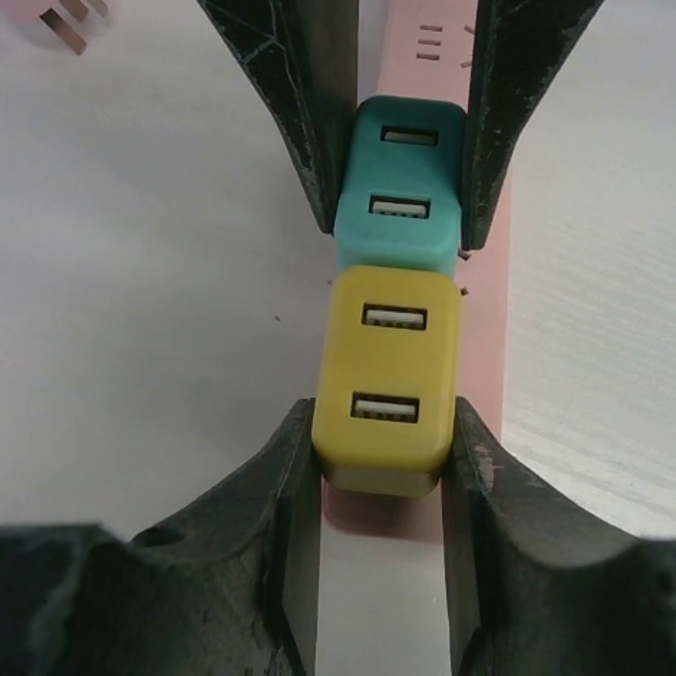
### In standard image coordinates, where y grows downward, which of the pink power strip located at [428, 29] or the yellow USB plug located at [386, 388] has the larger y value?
The yellow USB plug.

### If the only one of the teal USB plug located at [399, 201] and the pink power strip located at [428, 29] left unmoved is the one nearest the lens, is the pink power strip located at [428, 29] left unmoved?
No.

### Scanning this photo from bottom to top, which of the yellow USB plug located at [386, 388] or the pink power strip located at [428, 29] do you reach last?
The pink power strip.

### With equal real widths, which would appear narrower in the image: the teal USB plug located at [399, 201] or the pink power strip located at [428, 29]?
The pink power strip.

